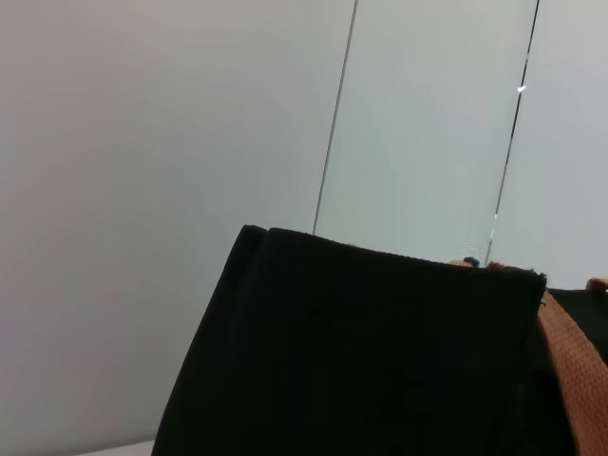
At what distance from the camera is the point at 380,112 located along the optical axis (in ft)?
2.147

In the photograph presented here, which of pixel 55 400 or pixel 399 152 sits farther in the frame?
pixel 399 152

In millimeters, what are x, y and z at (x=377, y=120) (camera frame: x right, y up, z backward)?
(90, 125, -652)

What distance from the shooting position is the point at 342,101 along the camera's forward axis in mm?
602

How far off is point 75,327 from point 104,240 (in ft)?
0.214

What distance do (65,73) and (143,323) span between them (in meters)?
0.197

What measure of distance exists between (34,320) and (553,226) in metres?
0.724

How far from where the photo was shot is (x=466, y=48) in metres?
0.774

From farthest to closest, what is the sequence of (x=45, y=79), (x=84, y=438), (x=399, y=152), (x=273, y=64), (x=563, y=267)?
(x=563, y=267)
(x=399, y=152)
(x=273, y=64)
(x=84, y=438)
(x=45, y=79)

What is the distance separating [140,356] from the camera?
466 mm

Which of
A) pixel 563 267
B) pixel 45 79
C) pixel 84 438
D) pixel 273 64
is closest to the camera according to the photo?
pixel 45 79

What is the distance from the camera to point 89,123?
0.408 meters

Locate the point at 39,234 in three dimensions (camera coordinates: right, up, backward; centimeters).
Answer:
(-17.4, -0.2, -39.3)

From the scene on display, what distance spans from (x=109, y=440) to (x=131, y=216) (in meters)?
0.178

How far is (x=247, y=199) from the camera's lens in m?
0.525

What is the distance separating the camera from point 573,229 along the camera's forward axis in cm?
84.1

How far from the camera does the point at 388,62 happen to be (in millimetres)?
651

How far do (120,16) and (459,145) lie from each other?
52.2 cm

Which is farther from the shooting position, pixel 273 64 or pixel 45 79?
pixel 273 64

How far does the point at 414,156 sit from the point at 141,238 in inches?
15.44

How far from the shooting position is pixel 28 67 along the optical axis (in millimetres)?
374

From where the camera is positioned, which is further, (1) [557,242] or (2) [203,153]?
(1) [557,242]

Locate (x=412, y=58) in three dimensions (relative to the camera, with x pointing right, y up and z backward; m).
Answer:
(0.135, 0.203, -0.685)
